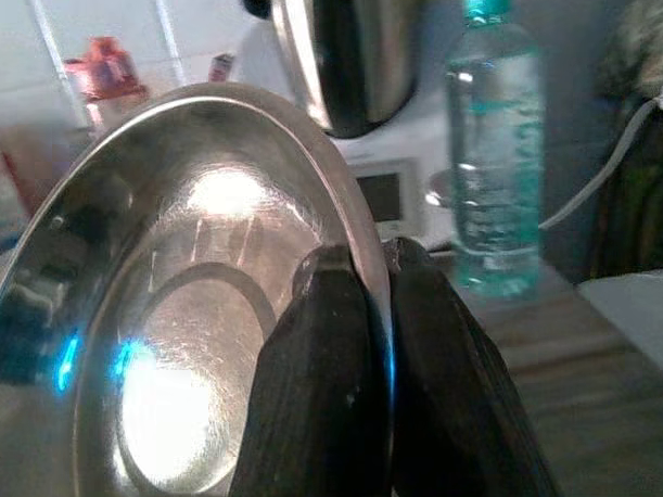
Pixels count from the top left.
Which one's nearer, the spot at pixel <454, 141> or the spot at pixel <314, 323>? -> From the camera's viewpoint, the closer of the spot at pixel <454, 141> and the spot at pixel <314, 323> is the spot at pixel <314, 323>.
Compute the depth of the spot at pixel <532, 141> in camera coordinates. -> From the lens, the spot at pixel <532, 141> is about 28.1 cm away.
Given 20 cm, is the spot at pixel <359, 165> nearer the camera than that? -> no
What's the front-to-back distance from the spot at pixel <473, 343> to the spot at pixel <67, 232>, relative to the camera? -> Measured from the camera, the spot at pixel <67, 232> sits behind the spot at pixel <473, 343> by 10.3 cm.
